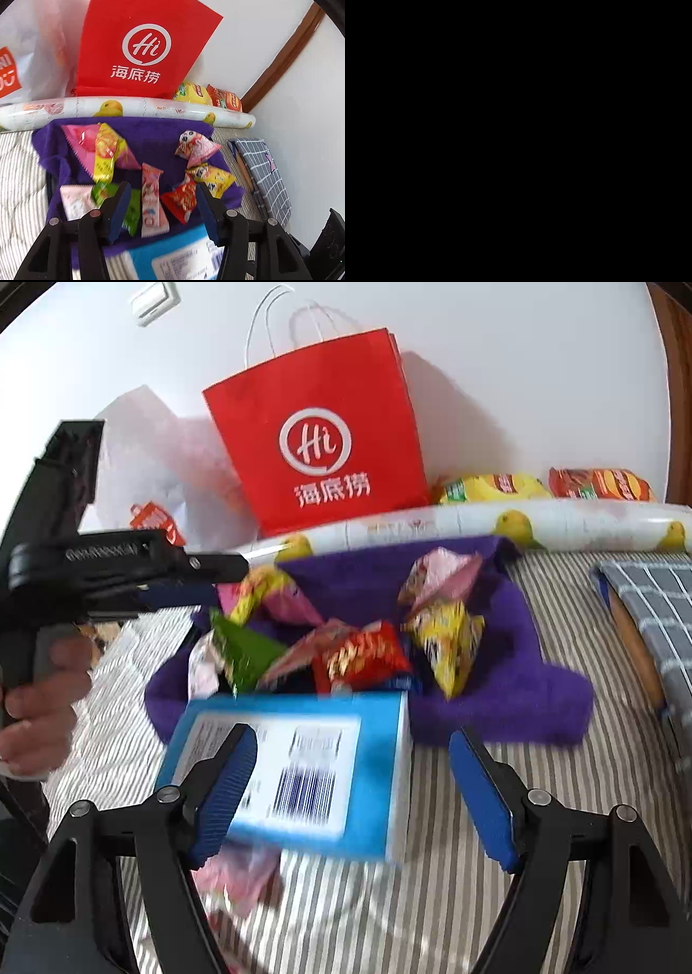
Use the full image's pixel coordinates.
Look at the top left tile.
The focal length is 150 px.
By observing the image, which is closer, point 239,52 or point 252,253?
point 252,253

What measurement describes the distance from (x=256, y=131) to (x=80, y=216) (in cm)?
76.3

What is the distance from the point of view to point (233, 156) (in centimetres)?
40.9

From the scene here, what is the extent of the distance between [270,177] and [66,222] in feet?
1.776

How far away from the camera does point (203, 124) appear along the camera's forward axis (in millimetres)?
352

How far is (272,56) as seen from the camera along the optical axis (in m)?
0.464

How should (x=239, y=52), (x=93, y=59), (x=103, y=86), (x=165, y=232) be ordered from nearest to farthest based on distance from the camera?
(x=165, y=232), (x=93, y=59), (x=103, y=86), (x=239, y=52)

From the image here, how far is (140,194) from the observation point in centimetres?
19.6

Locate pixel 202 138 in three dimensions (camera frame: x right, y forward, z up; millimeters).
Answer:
(59, 281, 3)

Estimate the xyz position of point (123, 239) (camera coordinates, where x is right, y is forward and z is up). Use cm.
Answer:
(-6.0, 14.3, -12.4)

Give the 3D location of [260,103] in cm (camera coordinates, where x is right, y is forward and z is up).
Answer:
(44.1, 62.5, 18.8)

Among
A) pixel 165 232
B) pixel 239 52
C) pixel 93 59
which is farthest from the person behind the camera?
pixel 239 52

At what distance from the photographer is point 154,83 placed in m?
0.293

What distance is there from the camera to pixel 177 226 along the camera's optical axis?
0.598 ft

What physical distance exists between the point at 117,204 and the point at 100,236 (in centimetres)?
2.6

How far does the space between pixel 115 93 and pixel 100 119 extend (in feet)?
0.260

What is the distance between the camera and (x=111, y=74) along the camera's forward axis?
0.238m

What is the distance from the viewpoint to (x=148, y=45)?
21.1cm

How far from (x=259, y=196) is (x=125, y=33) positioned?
47.2cm

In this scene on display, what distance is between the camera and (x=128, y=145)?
0.259 meters

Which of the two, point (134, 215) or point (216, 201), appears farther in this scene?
point (134, 215)

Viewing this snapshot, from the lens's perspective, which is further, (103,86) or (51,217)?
(103,86)

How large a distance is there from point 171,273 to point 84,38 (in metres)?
0.341
